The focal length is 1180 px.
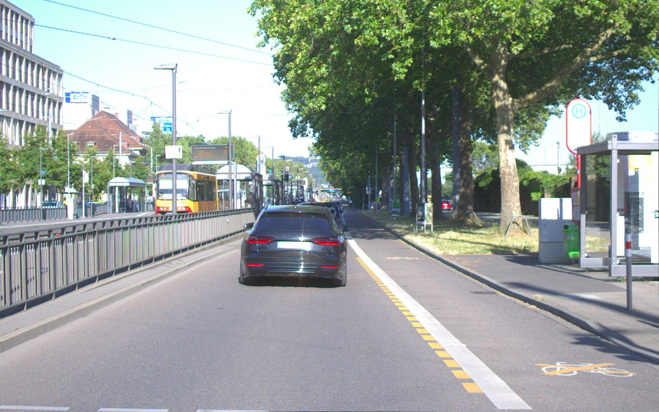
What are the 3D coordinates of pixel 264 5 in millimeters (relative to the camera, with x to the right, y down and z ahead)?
(-2174, -6714, 40560)

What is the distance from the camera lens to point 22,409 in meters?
8.22

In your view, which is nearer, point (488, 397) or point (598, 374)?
point (488, 397)

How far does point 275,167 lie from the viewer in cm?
6411

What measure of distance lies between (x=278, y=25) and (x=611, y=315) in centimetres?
3105

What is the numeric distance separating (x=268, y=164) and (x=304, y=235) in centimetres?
4496

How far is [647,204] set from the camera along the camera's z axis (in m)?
24.2

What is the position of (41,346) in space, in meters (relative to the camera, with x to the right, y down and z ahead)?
(-2.84, 1.43, 11.68)

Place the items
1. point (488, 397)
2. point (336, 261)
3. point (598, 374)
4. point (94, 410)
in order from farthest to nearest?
point (336, 261), point (598, 374), point (488, 397), point (94, 410)

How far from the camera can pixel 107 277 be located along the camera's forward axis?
18.5 metres

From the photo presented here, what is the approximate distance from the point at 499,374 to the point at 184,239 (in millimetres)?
17631

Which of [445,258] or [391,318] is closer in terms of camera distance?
[391,318]

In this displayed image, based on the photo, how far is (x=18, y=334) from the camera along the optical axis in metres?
11.9

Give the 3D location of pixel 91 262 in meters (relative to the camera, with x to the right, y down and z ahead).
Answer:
(-3.51, 0.90, 17.47)

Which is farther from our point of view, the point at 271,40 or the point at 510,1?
the point at 271,40

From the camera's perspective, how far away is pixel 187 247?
2767 centimetres

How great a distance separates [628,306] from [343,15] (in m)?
20.1

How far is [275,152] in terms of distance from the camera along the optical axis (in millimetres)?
64181

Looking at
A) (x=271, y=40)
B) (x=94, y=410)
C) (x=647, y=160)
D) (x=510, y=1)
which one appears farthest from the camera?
(x=271, y=40)

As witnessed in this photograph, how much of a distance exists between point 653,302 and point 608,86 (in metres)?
37.7

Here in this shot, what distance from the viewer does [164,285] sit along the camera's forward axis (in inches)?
788

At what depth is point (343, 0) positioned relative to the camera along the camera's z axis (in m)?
34.8

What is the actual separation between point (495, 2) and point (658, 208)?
29.4 feet
